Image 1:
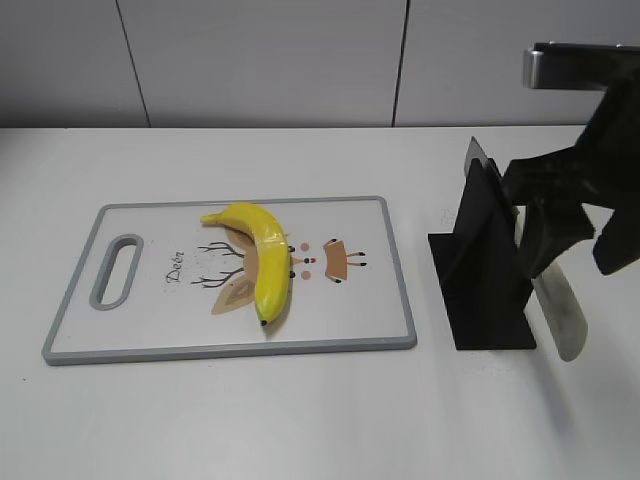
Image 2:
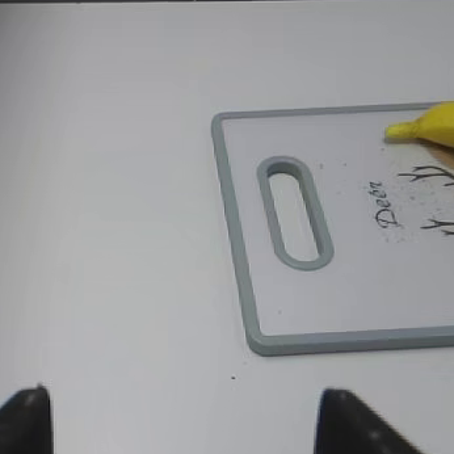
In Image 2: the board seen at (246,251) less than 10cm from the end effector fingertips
No.
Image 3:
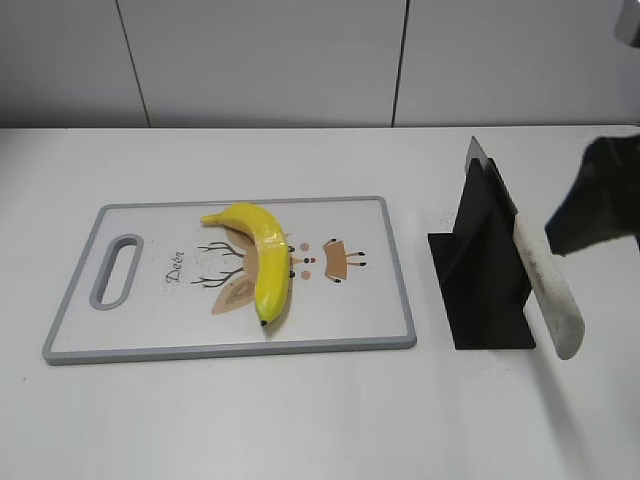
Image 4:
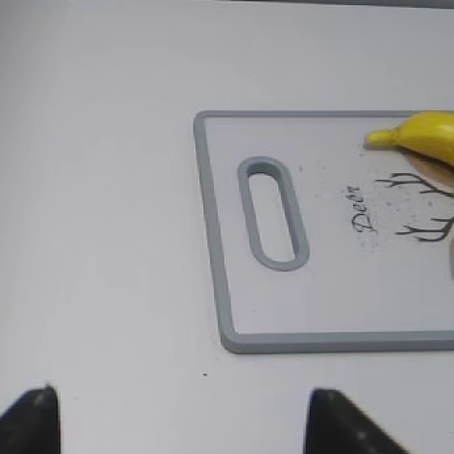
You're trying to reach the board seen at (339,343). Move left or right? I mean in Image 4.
right
